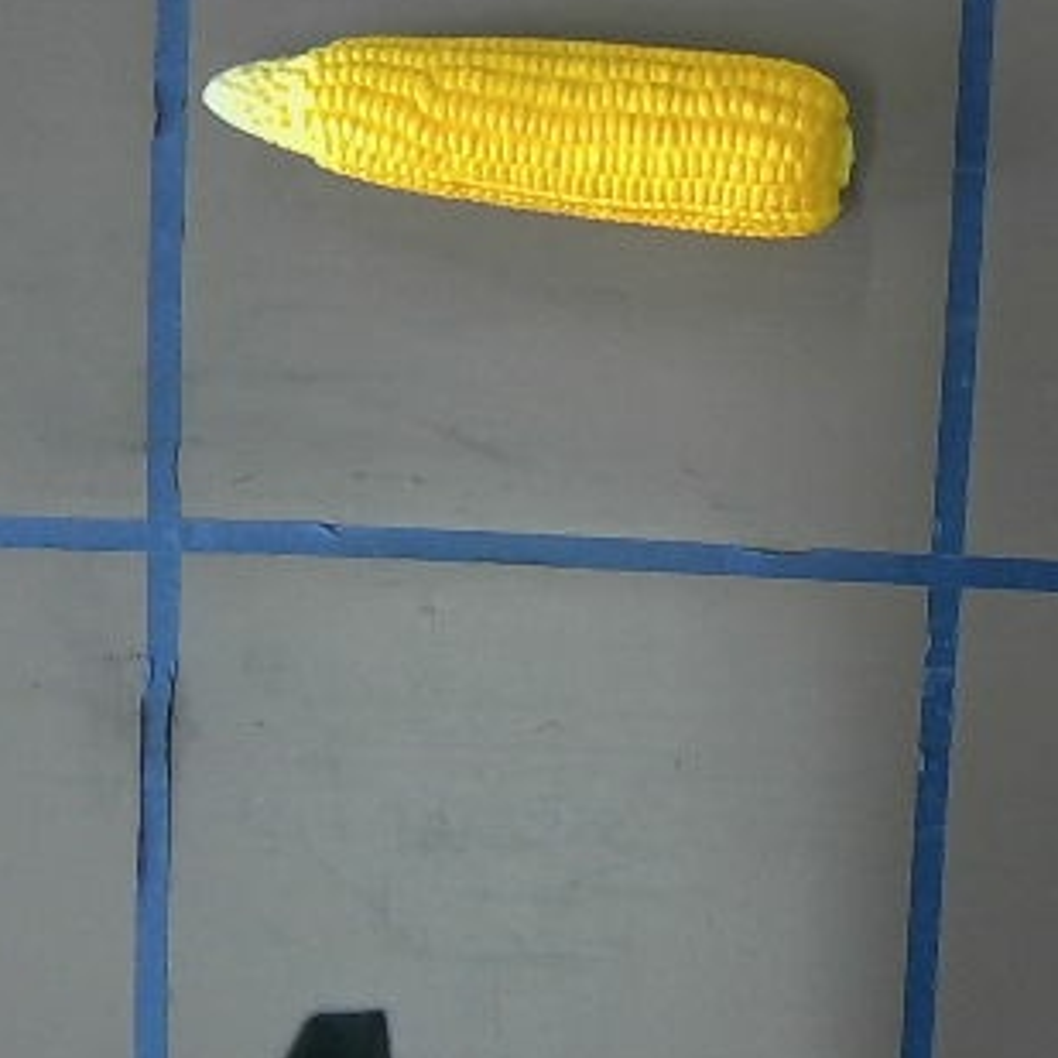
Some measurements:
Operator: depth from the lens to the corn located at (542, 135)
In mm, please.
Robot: 431 mm or so.
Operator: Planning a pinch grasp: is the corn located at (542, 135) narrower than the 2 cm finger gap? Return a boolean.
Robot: False
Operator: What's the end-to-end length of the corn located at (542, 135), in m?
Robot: It comes to about 0.183 m.
